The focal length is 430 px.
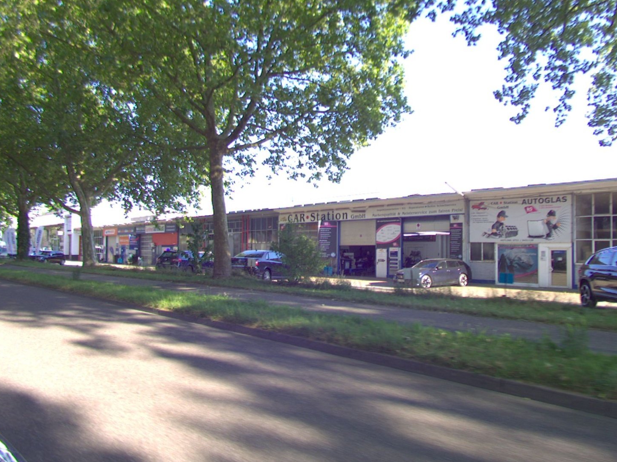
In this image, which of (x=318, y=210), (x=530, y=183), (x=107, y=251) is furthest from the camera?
(x=107, y=251)

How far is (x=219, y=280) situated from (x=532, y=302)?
33.1 feet

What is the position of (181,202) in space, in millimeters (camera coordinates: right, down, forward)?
(-9387, -2077, 32443)

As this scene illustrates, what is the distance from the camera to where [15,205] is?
43900mm

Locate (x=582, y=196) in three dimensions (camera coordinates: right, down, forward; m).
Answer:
(14.56, -1.80, 21.66)

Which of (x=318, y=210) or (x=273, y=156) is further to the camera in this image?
(x=318, y=210)

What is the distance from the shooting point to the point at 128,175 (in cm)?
3398

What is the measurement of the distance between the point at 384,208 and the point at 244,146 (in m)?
11.2

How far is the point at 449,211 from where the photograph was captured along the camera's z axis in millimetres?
26020

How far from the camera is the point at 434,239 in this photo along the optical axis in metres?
35.1

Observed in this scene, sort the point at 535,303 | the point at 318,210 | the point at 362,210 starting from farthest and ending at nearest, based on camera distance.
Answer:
the point at 318,210 → the point at 362,210 → the point at 535,303

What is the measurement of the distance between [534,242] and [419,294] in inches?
607

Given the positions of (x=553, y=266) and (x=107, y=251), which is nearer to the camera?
(x=553, y=266)

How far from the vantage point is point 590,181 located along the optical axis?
66.4ft

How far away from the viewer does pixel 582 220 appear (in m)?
21.5

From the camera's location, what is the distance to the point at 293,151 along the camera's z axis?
68.5ft

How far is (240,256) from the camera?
57.1 ft

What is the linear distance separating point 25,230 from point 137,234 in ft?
59.5

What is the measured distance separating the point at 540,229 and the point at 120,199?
3111 centimetres

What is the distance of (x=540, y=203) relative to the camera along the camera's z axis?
2187 centimetres

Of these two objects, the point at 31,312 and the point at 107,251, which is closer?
the point at 31,312

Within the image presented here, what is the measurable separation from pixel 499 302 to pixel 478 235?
56.0ft

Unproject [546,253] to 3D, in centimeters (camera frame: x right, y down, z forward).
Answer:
(1259, 113, 2161)
